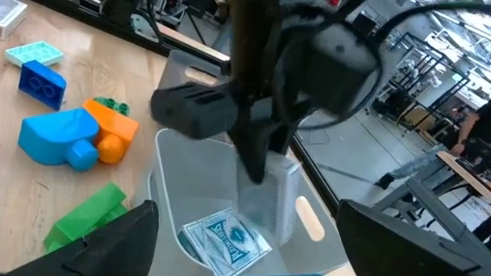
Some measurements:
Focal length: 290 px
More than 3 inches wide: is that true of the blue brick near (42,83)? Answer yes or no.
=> No
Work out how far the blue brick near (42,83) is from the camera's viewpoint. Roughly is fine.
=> About 12 inches
